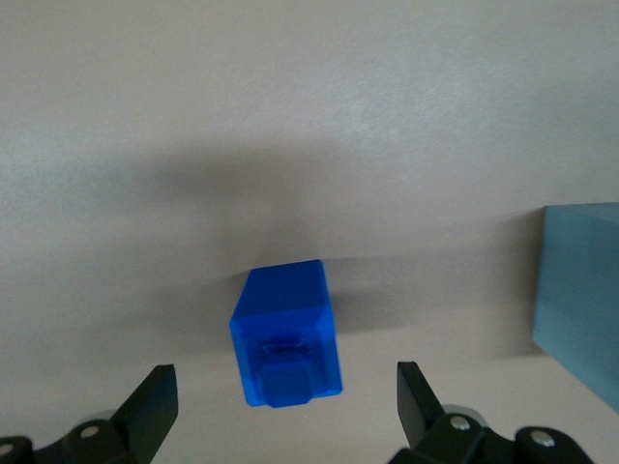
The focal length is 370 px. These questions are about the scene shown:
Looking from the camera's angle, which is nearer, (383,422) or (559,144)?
(559,144)

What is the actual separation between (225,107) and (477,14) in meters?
0.145

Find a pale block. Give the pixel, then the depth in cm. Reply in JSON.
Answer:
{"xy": [580, 291], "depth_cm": 19.3}

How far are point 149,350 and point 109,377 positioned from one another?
0.034 meters

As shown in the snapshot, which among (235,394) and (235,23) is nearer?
(235,23)

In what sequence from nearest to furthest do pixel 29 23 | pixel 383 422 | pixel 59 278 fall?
pixel 29 23
pixel 59 278
pixel 383 422

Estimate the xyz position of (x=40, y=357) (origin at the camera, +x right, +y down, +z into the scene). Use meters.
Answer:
(-0.176, 0.080, 0.237)

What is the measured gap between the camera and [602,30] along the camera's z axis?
201 millimetres

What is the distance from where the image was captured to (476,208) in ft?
0.728

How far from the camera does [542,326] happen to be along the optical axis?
22.9 centimetres

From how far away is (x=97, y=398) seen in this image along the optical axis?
0.245 meters

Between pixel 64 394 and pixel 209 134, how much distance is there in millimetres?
197

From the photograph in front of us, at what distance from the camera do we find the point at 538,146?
0.214 meters

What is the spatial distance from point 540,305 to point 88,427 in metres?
0.241

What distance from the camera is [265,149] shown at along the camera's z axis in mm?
212

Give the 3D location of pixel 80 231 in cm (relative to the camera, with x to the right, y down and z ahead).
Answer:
(-13.9, -0.1, 22.0)

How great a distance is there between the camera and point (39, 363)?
23.8 cm

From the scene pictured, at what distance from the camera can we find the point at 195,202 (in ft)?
0.713
